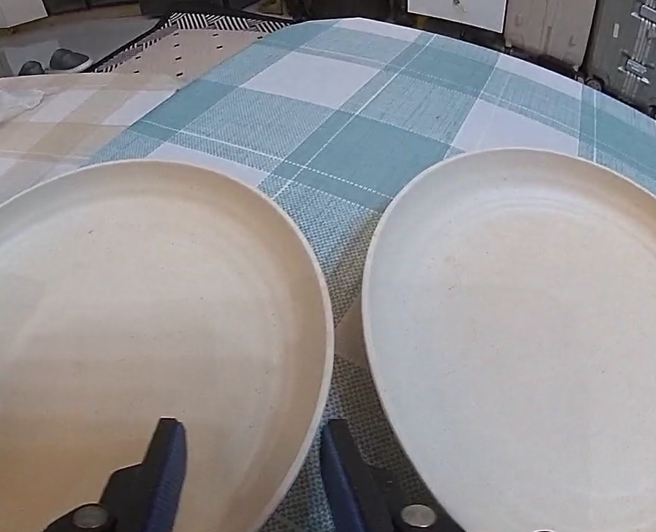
Query: Depth difference? the spot at pixel (x=605, y=172) vs. the spot at pixel (x=464, y=444). [cm] Round it. Answer in JSON.
Result: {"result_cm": 6}
Query: How much distance separates the camera from the spot at pixel (x=380, y=271), in cm? Round it. Answer in JSON.
Result: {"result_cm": 16}
Query: Is the spot at pixel (x=165, y=369) or the spot at pixel (x=117, y=199) the nearer one? Answer in JSON.
Result: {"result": "spot at pixel (x=165, y=369)"}
Query: The spot at pixel (x=371, y=71) and the spot at pixel (x=224, y=365): which of them is farther from the lens? Answer in JSON.
Result: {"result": "spot at pixel (x=371, y=71)"}
Query: For the log: distance between the spot at pixel (x=371, y=71) and the spot at pixel (x=464, y=444), in cm? Round it. Answer in JSON.
Result: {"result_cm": 26}
Query: So how far is the spot at pixel (x=224, y=365) from the spot at pixel (x=380, y=271), in cm? Round it. Answer in JSON.
Result: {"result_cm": 6}
